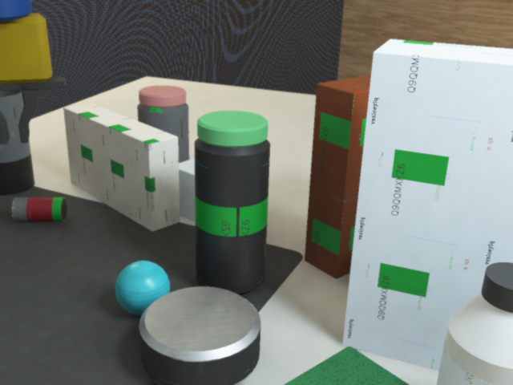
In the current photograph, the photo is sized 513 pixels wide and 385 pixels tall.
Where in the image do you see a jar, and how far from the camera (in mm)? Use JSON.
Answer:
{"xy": [231, 200], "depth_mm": 455}

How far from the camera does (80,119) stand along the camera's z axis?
653 millimetres

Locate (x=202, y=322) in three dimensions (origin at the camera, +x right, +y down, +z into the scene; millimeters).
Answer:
(-37, 90, 402)

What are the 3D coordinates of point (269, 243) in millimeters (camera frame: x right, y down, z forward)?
(13, 51, 587)

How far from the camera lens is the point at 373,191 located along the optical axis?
1.266ft

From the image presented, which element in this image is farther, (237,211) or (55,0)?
(55,0)

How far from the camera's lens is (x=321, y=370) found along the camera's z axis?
368 mm

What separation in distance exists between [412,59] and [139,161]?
0.320 m

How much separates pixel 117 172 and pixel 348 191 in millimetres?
260

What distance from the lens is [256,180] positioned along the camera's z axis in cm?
45.7

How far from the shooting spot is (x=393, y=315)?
1.357 feet

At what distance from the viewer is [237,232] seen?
467 mm

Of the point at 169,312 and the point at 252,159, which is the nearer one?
the point at 169,312

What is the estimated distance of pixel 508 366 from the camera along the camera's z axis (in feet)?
0.962

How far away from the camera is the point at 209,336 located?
38.8cm

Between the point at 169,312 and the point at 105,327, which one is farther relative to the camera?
the point at 105,327

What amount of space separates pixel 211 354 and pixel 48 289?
0.636 feet

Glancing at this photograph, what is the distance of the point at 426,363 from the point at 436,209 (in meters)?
0.120

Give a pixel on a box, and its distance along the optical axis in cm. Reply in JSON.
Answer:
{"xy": [124, 164], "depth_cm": 60.7}
